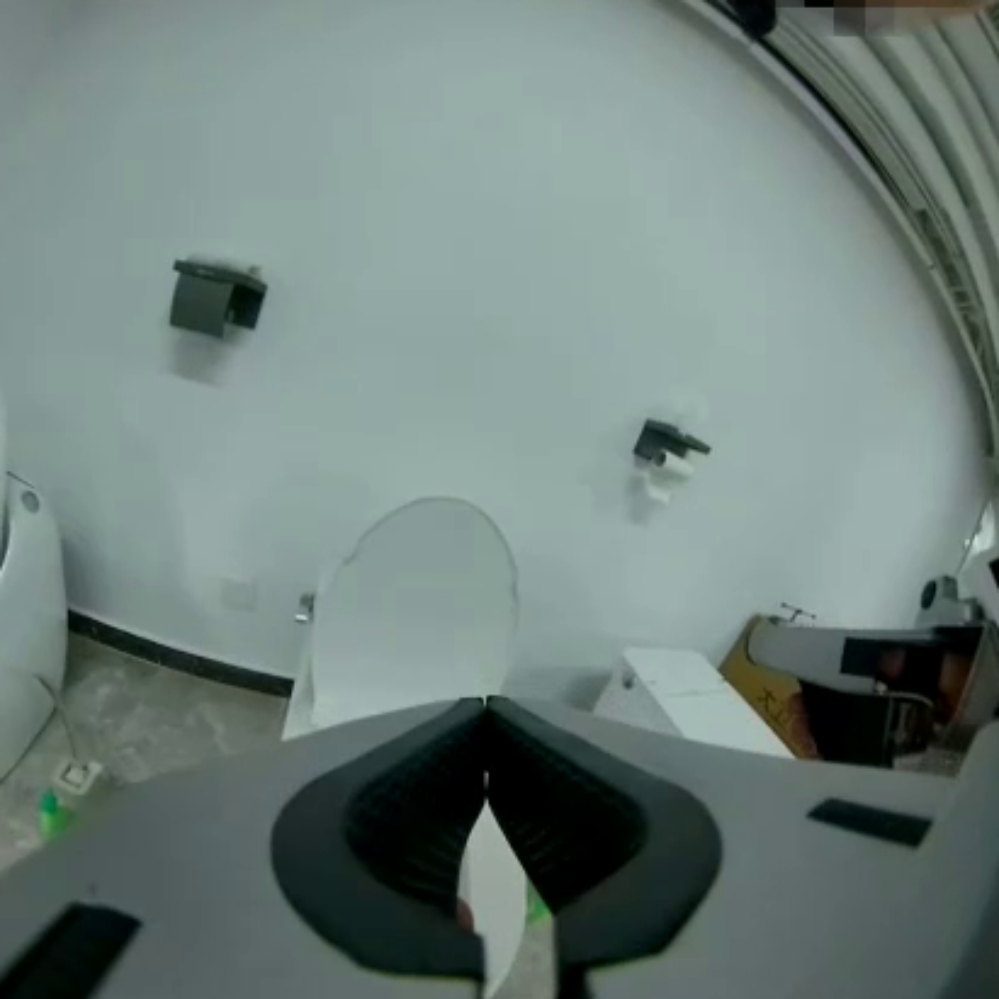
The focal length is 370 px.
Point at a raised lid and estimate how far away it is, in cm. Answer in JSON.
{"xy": [414, 611], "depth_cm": 59.2}
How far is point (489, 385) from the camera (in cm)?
79.6
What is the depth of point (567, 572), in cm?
100.0
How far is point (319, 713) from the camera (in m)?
0.545
